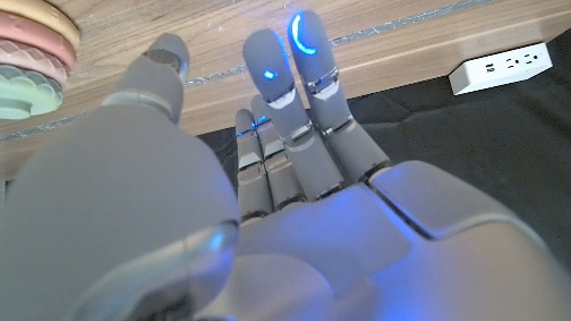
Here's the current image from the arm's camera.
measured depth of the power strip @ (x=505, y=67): 18.5 inches
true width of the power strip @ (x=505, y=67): 2.2 inches
